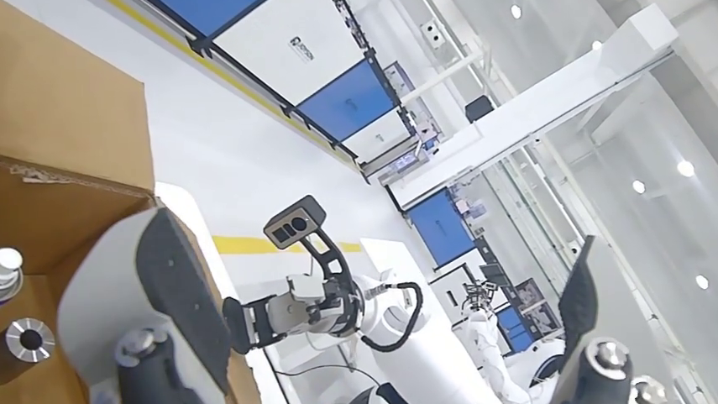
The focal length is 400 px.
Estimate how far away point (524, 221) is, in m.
7.564
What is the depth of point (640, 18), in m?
4.724
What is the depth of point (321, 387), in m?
2.053
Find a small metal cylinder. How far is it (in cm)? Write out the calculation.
Pixel: (27, 343)
Opposite edges: (0, 333), (24, 372)
Apparent span = √((24 − 0)² + (372 − 333)²) = 46 px
True span ≈ 3.6 cm
Depth = focal length × true span / apparent span = 400 × 3.6 / 46 = 31.3 cm
